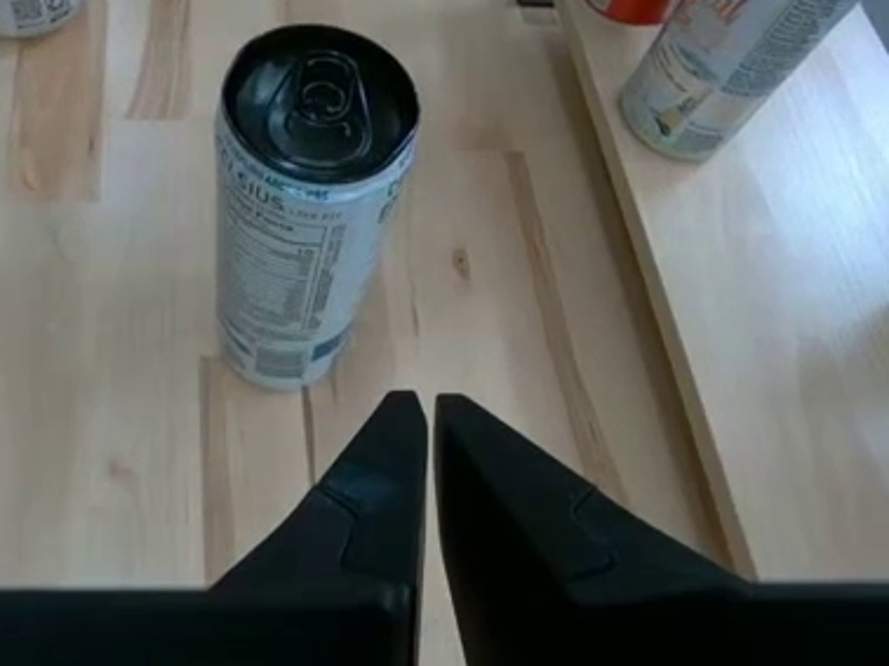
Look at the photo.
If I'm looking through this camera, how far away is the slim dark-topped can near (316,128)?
Around 21 centimeters.
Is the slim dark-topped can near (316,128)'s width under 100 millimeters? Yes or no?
Yes
